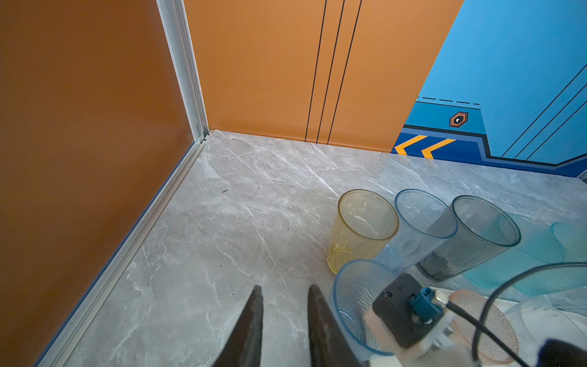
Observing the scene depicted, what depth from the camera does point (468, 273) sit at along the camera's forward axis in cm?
37.6

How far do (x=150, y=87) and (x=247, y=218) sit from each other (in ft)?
1.126

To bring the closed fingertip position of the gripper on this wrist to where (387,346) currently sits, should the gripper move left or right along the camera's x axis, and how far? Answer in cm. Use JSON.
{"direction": "right", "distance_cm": 7.4}

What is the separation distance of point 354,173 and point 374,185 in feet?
0.193

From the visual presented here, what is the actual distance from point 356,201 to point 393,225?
2.46 inches

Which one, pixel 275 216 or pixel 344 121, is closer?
pixel 275 216

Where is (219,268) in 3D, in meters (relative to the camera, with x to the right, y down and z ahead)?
(-0.116, 0.145, 0.360)

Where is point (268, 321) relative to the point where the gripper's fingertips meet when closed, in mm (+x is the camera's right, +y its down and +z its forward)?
(-26, 150, 217)

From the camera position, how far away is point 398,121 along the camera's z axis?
1.948 ft

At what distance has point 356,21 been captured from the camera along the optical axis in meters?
0.461

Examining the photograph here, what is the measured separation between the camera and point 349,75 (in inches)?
20.90

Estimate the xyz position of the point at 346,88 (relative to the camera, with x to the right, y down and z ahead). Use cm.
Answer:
(16.2, -22.8, 55.3)

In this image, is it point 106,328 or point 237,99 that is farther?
point 237,99

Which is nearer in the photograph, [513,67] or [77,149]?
[77,149]

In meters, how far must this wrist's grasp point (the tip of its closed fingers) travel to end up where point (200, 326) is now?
0.285

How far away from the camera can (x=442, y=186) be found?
54.4cm

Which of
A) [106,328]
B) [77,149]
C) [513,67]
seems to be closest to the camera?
[106,328]

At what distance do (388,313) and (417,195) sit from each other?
23.9 cm

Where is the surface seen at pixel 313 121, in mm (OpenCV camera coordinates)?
(81, -165, 625)

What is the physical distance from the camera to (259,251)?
1.267ft

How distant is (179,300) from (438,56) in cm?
70.8

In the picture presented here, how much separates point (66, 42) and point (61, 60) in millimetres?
25

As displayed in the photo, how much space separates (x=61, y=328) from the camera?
32.2cm

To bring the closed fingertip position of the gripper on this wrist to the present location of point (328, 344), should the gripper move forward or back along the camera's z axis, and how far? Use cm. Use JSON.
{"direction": "back", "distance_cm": 3.2}

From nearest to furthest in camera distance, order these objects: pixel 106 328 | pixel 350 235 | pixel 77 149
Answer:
pixel 350 235 → pixel 106 328 → pixel 77 149

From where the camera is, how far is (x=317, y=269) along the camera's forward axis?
37.0 centimetres

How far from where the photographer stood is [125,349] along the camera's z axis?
27.9 cm
